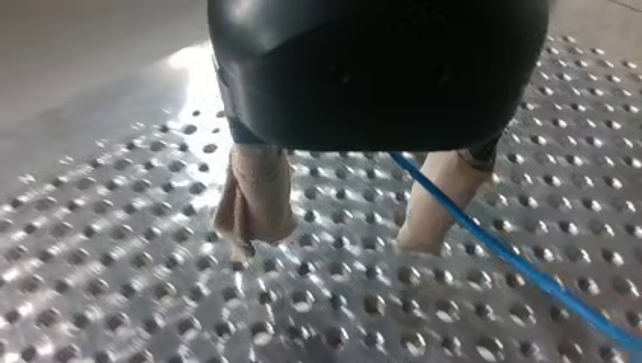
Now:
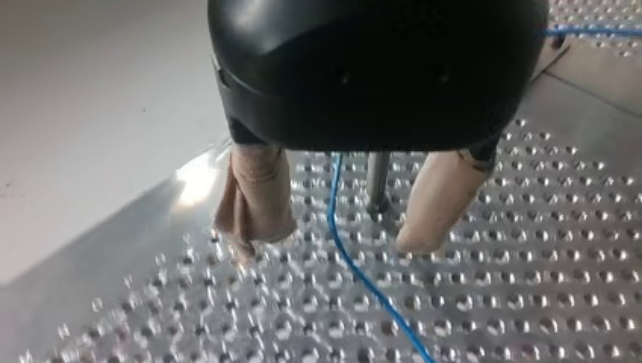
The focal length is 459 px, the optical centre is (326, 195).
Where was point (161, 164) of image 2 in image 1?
[155, 52]
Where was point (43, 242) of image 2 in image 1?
[26, 111]
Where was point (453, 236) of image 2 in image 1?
hidden
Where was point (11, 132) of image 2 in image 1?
[17, 25]
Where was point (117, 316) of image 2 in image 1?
[85, 173]
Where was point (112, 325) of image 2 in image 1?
[79, 181]
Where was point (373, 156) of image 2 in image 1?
hidden
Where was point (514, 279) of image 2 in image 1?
[522, 162]
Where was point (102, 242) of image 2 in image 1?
[83, 112]
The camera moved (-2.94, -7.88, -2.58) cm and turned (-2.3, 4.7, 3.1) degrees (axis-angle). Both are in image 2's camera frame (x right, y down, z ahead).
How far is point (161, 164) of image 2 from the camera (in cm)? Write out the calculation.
Match in image 1: (155, 52)
Lens distortion: small
Without the rotation = (155, 52) rotated by (2.3, -4.7, -3.1) degrees = (100, 37)
Disparity in y = 37 - 164 = -127 px
Pixels from centre = 37 - 195 = -158 px
Depth = (focal length · move down - pixels from centre · move ahead) / disparity = (459 · (-7.88) - (-158) · (-2.58)) / (-127) = (-3616.92 - 407.64) / (-127) = -4024.56 / (-127) = 31.7 cm
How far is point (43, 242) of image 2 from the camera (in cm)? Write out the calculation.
Match in image 1: (26, 111)
Lens distortion: small
Without the rotation = (26, 111) rotated by (2.3, -4.7, -3.1) degrees = (-39, 105)
Disparity in y = 105 - 242 = -137 px
Pixels from centre = 105 - 195 = -90 px
Depth = (focal length · move down - pixels from centre · move ahead) / disparity = (459 · (-7.88) - (-90) · (-2.58)) / (-137) = (-3616.92 - 232.2) / (-137) = -3849.12 / (-137) = 28.1 cm
